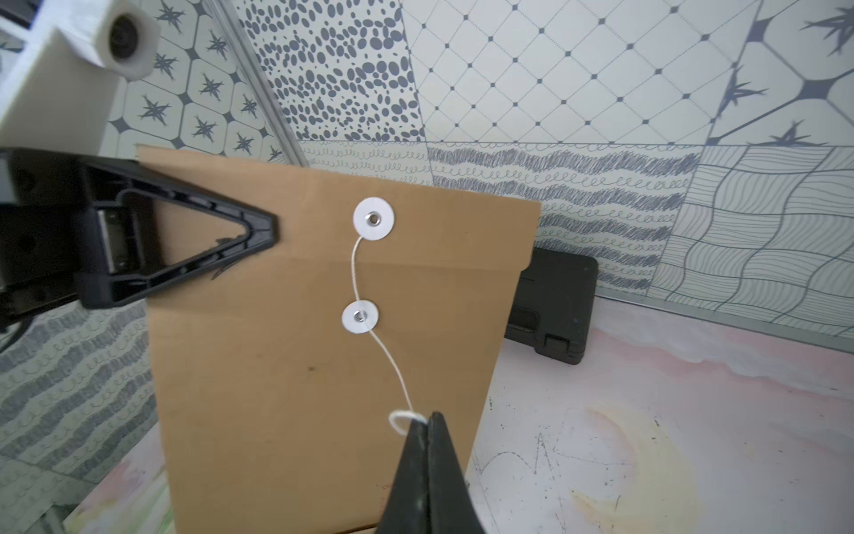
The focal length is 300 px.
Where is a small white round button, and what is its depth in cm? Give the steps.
Location: (375, 214)
Edges: (353, 218), (394, 218)
Span in the image = 394 - 353 = 41 px
Physical span ≈ 2.4 cm
Distance = focal length × physical span / span in the image = 300 × 2.4 / 41 = 17.6 cm
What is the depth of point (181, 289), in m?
0.165
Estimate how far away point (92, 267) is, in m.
0.135
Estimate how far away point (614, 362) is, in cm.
47.6
